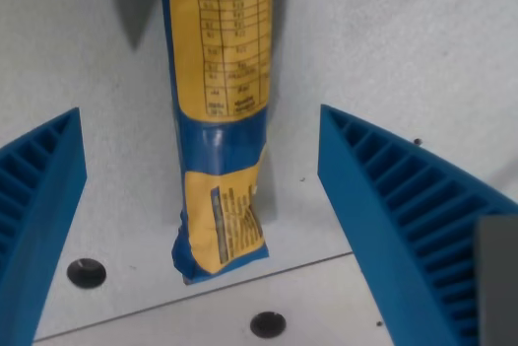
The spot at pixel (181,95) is 2.9 cm above the work surface.
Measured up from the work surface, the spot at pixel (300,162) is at 0.0 cm.
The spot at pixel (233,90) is 3.4 cm above the work surface.
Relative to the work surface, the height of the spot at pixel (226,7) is 3.3 cm.
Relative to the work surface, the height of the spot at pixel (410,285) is 13.9 cm.
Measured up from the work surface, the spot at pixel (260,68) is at 2.8 cm.
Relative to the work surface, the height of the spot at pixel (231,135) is 3.4 cm.
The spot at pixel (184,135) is 2.7 cm above the work surface.
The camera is 21.5 cm above the work surface.
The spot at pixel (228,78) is 3.4 cm above the work surface.
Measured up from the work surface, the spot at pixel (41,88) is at 0.0 cm.
